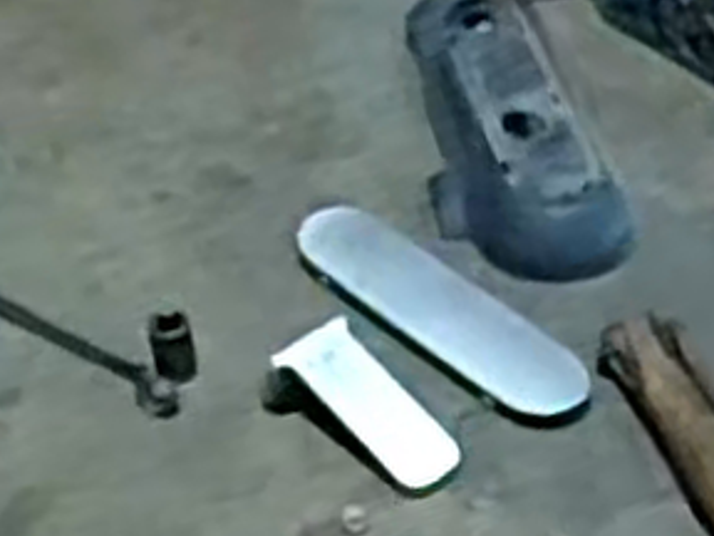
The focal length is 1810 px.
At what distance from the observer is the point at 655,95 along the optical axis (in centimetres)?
131.6

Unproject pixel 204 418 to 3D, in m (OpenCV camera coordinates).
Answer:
(-0.085, 0.085, 1.036)

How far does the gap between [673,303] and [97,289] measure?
34.8cm

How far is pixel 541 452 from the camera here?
38.85 inches

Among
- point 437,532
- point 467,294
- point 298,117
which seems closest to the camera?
point 437,532

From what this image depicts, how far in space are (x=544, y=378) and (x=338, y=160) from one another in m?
0.26

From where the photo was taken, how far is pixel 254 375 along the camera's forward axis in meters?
1.06

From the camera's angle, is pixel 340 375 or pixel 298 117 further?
pixel 298 117

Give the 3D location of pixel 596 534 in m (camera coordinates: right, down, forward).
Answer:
(0.123, 0.138, 0.926)

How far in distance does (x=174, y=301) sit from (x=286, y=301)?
0.07 meters

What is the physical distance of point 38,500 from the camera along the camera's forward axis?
987 millimetres

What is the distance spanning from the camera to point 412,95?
126.0cm

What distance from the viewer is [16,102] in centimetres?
128.6

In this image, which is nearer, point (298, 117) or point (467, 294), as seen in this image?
point (467, 294)

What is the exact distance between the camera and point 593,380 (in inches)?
40.12

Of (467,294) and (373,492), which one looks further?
(467,294)

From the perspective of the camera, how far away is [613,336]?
3.348 ft

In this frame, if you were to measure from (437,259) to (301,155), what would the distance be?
6.05 inches

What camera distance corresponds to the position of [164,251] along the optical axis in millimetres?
1150

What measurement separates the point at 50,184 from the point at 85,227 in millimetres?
54

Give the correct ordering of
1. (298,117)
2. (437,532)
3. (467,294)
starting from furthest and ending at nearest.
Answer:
(298,117) > (467,294) > (437,532)

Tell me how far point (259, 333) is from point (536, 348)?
167 millimetres

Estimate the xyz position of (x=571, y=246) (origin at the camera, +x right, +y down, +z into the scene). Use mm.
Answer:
(130, -13, 1098)
